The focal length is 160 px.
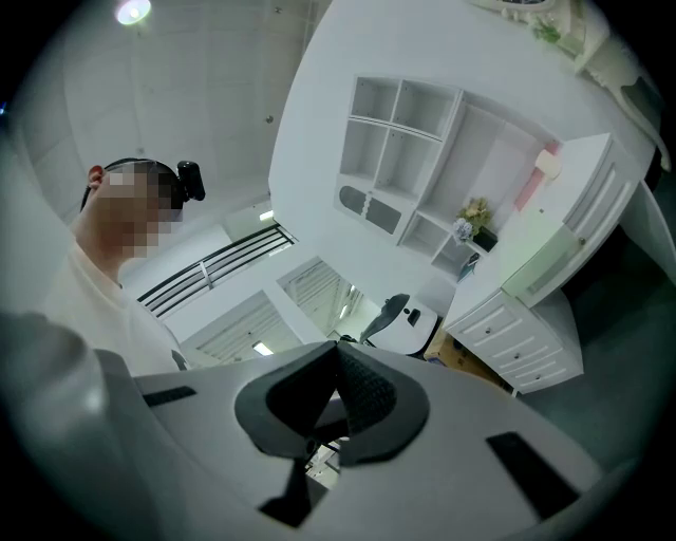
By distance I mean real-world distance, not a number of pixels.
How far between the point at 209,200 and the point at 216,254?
6.088ft

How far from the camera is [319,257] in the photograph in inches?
99.11

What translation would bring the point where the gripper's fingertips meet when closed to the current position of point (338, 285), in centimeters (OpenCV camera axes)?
(0.8, 47.2, 394.4)

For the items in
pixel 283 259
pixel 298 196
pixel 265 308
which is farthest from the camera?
pixel 265 308

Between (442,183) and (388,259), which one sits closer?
(442,183)

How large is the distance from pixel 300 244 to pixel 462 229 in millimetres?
2284

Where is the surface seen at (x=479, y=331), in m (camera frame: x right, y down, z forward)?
(0.633, 0.298, 0.552)

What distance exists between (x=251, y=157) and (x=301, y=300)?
3.85m

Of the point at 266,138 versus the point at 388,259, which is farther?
the point at 266,138

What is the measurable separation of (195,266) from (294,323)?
81.85 inches

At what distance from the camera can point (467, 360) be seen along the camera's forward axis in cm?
68.3

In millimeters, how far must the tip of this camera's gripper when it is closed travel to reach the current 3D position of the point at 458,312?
816

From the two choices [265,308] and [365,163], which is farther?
[265,308]

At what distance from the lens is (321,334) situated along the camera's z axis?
171.6 cm

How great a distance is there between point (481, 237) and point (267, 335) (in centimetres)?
373.7

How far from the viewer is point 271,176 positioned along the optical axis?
2.34 metres

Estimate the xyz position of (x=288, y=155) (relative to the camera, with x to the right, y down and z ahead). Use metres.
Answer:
(-0.646, -1.426, 1.794)

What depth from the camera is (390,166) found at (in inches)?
38.30

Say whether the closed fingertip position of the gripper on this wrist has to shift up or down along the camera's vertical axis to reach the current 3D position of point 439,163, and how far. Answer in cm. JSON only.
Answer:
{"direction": "up", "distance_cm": 62.2}

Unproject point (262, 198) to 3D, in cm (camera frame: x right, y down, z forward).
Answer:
(-212.3, -187.8, 402.8)

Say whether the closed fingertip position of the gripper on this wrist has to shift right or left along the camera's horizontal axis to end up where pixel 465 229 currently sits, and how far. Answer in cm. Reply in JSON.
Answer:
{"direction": "right", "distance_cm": 63.8}

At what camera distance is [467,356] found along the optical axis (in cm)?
69.8

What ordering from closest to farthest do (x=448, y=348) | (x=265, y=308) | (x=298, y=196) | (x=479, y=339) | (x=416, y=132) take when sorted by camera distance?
(x=479, y=339), (x=416, y=132), (x=448, y=348), (x=298, y=196), (x=265, y=308)

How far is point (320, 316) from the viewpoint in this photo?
432.0 centimetres

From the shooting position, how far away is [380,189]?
0.99m

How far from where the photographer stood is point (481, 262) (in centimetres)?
73.1

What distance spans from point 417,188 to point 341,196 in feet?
1.90
